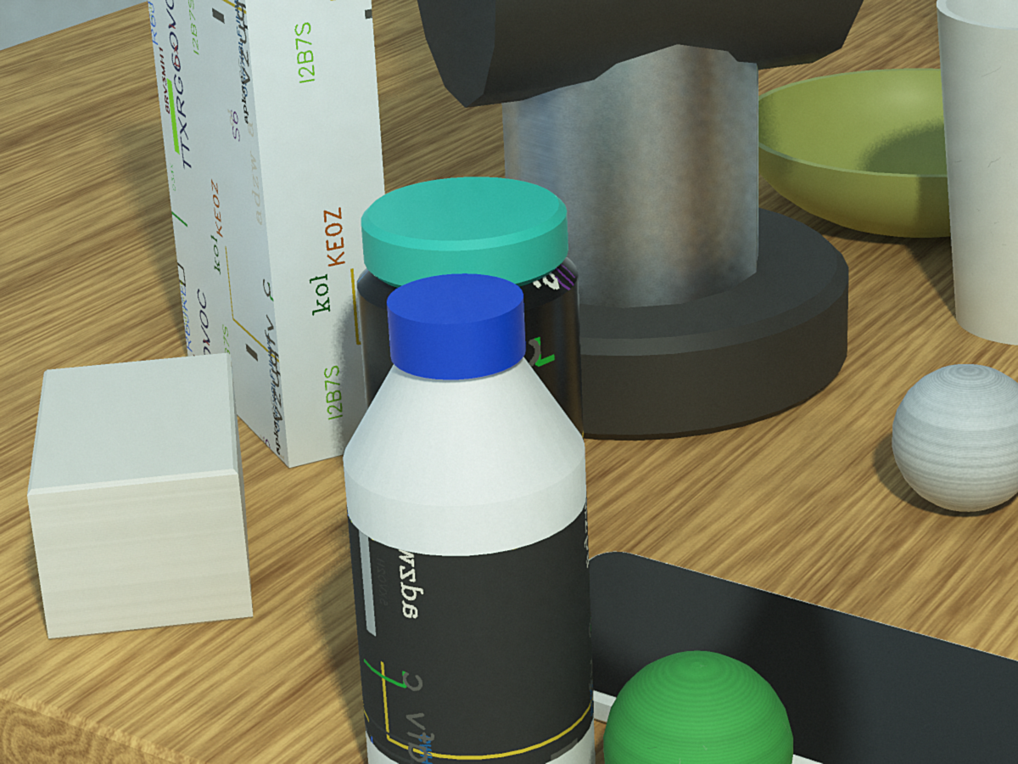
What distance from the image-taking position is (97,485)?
0.576 metres

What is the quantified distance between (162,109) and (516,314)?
28.5 cm

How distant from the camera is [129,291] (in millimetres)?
832

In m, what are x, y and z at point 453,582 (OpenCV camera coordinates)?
(-0.012, 0.044, 0.477)

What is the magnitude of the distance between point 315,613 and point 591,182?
0.173m

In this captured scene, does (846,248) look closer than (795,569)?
No

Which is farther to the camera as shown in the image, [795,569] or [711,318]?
[711,318]

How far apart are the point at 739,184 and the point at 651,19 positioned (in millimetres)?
73

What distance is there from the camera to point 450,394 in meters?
0.472

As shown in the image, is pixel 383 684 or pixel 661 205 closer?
pixel 383 684

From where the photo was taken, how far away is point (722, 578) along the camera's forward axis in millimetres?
608

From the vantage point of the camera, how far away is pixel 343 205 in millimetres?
660

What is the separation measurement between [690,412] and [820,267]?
7.8 cm

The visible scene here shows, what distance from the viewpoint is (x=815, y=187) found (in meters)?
0.819

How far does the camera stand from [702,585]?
0.588 metres

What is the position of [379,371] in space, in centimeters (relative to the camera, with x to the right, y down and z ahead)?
(-3.5, -0.3, 58.2)

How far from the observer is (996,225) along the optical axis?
73.0 cm
